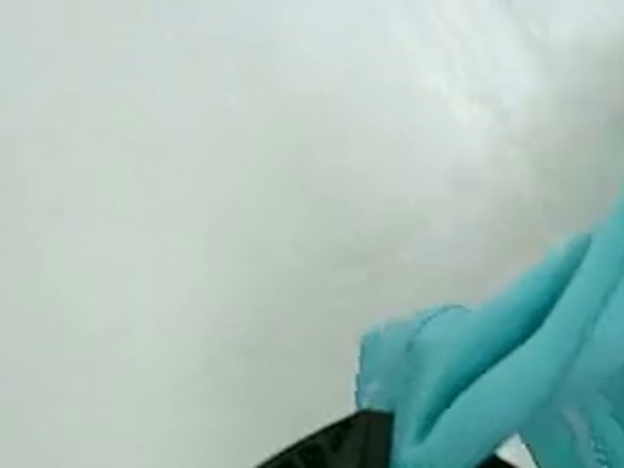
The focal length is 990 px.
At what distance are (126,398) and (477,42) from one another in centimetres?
18.0

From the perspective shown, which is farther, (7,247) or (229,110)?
(7,247)

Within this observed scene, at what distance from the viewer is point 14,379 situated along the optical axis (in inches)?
15.66

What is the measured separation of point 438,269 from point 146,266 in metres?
0.118

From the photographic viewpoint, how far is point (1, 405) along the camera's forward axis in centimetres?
40.3

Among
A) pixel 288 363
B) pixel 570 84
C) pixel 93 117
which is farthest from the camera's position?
pixel 93 117

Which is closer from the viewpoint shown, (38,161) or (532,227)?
(532,227)

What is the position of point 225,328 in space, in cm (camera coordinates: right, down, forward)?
(-2.8, 3.1, 32.6)

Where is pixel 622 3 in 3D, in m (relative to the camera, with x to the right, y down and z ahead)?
(0.075, -0.056, 0.238)

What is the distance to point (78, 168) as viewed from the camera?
370mm

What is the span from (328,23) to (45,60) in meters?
0.130

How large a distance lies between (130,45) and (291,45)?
70 millimetres

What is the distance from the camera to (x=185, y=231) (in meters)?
0.336

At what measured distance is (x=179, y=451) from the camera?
0.342 m

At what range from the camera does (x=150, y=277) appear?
0.348 m

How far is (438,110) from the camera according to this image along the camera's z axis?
0.894 feet

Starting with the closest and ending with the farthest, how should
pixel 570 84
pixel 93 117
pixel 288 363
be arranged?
pixel 570 84 → pixel 288 363 → pixel 93 117

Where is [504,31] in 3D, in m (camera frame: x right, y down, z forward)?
(0.050, -0.053, 0.259)

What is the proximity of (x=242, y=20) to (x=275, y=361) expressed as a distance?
0.106m

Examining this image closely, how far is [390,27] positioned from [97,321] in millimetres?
156

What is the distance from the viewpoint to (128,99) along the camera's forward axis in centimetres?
35.2

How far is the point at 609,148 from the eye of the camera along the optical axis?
9.47 inches

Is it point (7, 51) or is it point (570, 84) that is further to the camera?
point (7, 51)
